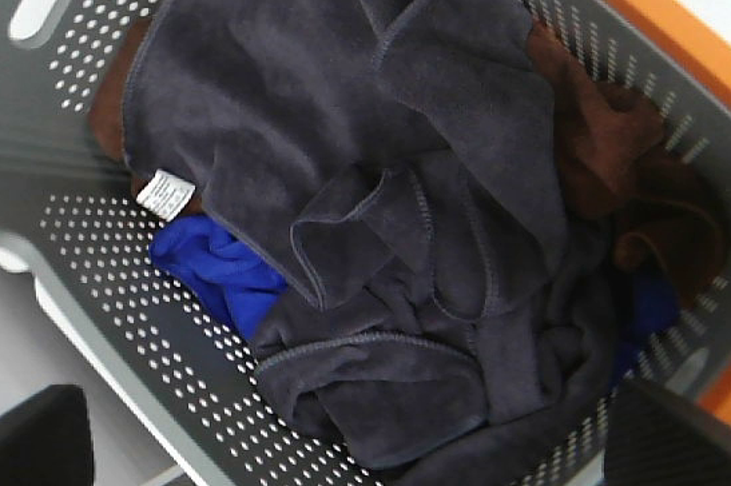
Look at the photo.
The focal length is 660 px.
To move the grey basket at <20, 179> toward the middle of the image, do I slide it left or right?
right
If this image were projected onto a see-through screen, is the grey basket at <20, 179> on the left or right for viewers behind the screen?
right
